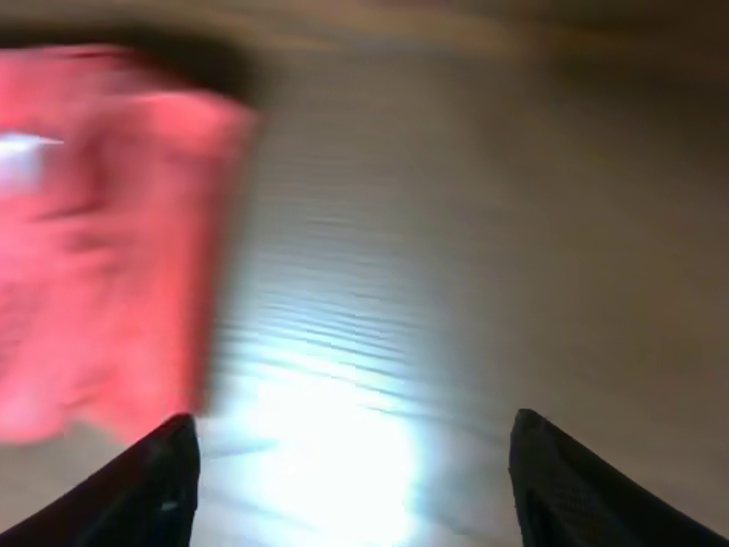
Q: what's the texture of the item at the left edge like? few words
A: soft folds and wrinkles
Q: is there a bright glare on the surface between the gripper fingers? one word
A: Yes
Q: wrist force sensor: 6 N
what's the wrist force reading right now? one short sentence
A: The wrist force sensor reads 6 N.
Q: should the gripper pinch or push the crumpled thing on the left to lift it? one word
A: Pinch
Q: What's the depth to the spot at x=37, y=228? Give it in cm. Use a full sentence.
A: The camera is separated from the spot at x=37, y=228 by 22cm.
